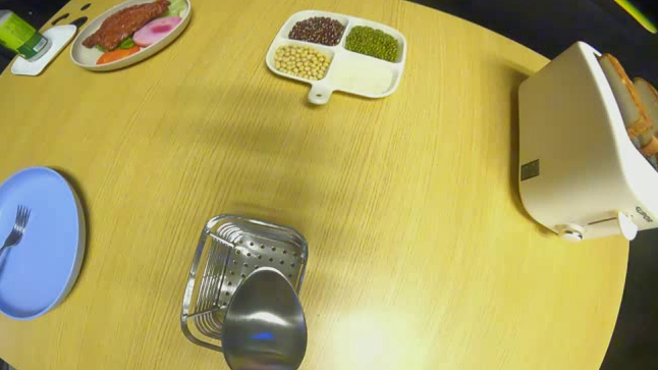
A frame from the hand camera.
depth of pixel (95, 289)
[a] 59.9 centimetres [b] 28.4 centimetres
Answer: b
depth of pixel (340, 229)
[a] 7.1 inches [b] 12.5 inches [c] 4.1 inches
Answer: b
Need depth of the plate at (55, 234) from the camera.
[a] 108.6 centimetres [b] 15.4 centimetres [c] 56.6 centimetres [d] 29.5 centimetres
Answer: d
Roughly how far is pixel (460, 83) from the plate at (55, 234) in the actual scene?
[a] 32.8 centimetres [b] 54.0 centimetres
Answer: b
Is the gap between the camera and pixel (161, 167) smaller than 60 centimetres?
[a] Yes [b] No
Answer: a
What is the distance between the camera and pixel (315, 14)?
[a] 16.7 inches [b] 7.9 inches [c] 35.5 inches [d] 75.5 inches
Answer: a
